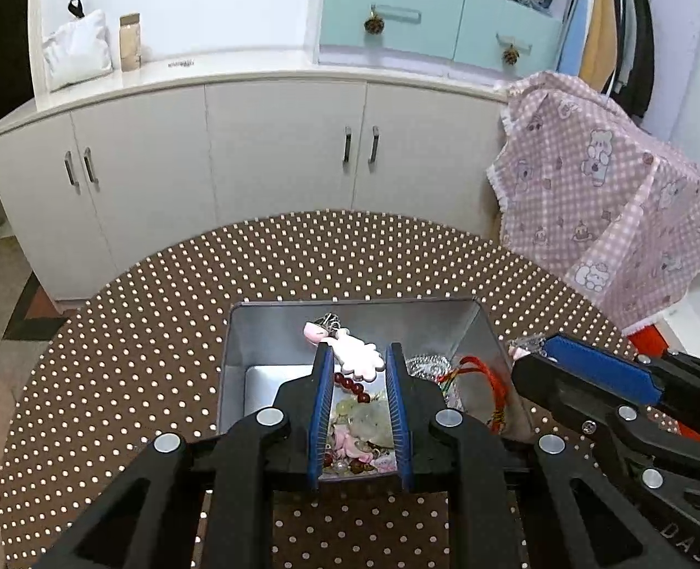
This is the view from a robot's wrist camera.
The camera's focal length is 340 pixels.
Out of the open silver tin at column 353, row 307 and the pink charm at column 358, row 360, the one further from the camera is the open silver tin.
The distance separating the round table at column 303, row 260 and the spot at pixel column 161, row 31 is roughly 43.5 inches.
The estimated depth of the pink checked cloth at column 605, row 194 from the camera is 22.3 inches.
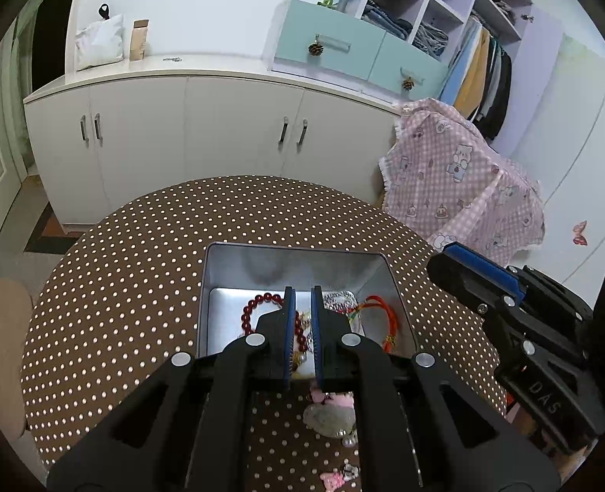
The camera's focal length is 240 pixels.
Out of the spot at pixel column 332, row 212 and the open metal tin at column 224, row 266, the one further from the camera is the spot at pixel column 332, row 212.
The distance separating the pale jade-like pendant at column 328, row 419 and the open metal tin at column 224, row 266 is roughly 5.7 inches.
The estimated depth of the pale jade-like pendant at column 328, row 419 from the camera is 5.9 inches.
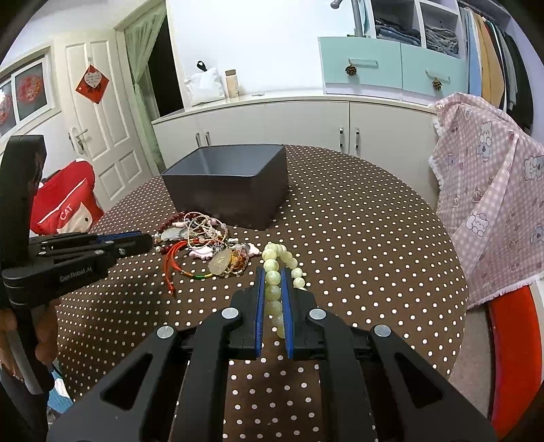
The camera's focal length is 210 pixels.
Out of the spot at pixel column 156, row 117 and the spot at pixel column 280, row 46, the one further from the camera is the spot at pixel column 156, row 117.
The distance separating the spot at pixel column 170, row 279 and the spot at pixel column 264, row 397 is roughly 5.6 inches.
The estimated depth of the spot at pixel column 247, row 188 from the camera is 7.9 inches.
